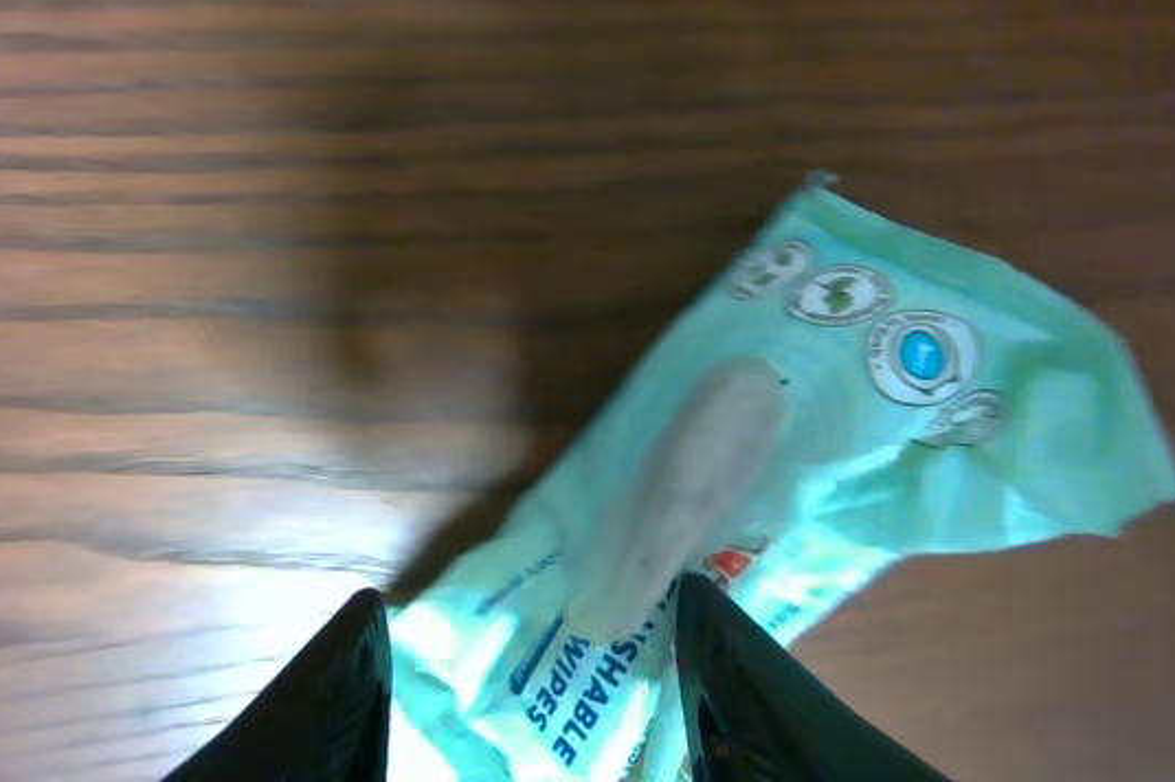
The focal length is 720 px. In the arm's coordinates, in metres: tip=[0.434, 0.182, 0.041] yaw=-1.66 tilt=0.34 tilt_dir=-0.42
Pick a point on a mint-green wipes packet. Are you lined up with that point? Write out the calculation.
Mint-green wipes packet: pixel (785, 497)
Where the gripper would land: (492, 561)
Offset right in the picture ~ 0.044 m
Offset up in the picture ~ 0.016 m
Picture right, in the arm's axes = (cos(yaw), sin(yaw)) = (cos(-1.66), sin(-1.66)) = (-0.089, -0.996)
Picture up, in the arm's axes = (-sin(yaw), cos(yaw)) = (0.996, -0.089)
Move = offset right * picture right + offset up * picture up = 0.044 * (-0.089, -0.996) + 0.016 * (0.996, -0.089) = (0.012, -0.045) m
Target = tip + move = (0.434, 0.182) + (0.012, -0.045) = (0.446, 0.137) m
Length of the move = sqrt(0.012**2 + (-0.045)**2) = 0.047 m
Lined up (within 0.02 m)? 0.047 >= 0.02, so no
